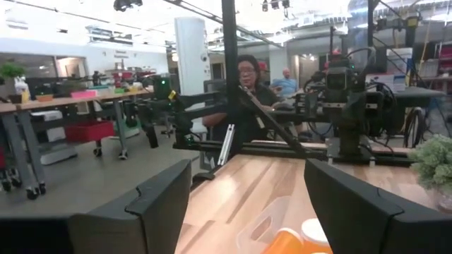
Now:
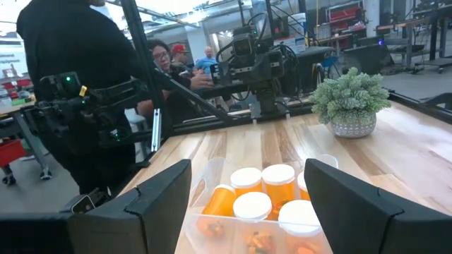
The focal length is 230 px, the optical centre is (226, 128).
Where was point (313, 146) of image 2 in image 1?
hidden
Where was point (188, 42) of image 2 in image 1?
[268, 60]
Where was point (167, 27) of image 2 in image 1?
[252, 44]
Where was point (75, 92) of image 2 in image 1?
[165, 94]
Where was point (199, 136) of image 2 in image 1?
[267, 161]
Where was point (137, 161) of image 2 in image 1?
[203, 170]
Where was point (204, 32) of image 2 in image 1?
[287, 52]
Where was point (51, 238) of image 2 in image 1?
on the gripper
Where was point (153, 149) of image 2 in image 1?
[219, 163]
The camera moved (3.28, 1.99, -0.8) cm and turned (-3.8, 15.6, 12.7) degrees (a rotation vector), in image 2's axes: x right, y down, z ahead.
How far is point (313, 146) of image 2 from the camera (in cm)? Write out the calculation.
Match in image 1: hidden, so can't triangulate
Depth by eye ≈ 51.6 cm
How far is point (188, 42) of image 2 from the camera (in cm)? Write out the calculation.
Match in image 1: (268, 60)
Lens distortion: small
With the camera's turn undone = (268, 60) rotated by (3.8, -15.6, -12.7) degrees = (188, 43)
Shift in y = 43 - 42 = 1 px, too small to triangulate
Depth by eye ≈ 453.2 cm
